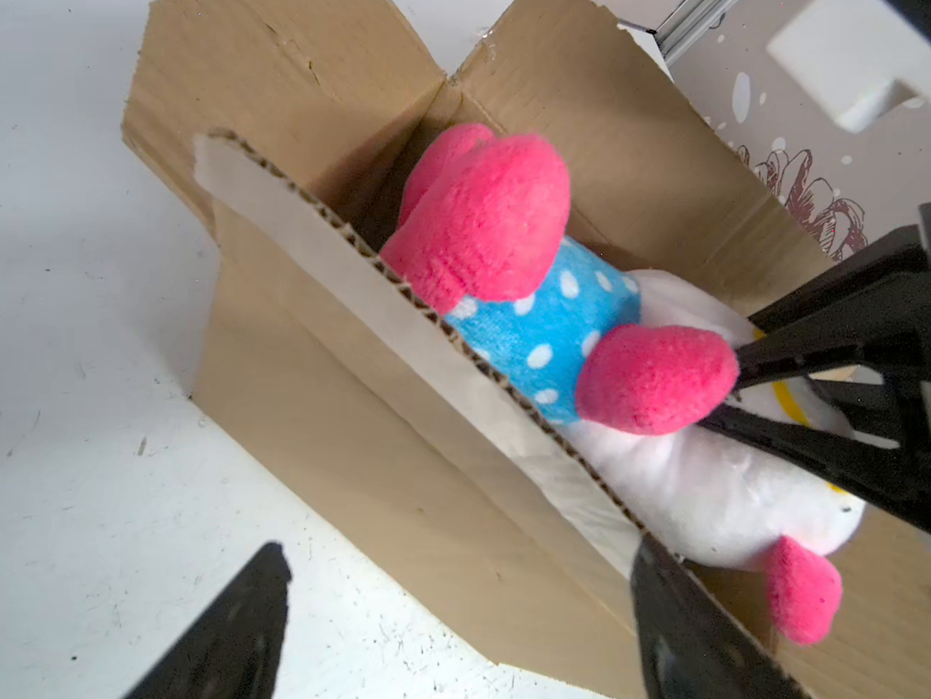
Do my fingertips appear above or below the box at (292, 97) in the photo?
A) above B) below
B
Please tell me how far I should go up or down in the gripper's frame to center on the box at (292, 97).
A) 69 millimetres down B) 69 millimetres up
B
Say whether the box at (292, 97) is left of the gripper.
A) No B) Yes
B
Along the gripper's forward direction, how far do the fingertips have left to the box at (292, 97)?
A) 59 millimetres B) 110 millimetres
B
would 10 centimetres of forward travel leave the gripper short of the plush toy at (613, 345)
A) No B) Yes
A
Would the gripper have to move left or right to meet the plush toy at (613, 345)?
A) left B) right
B
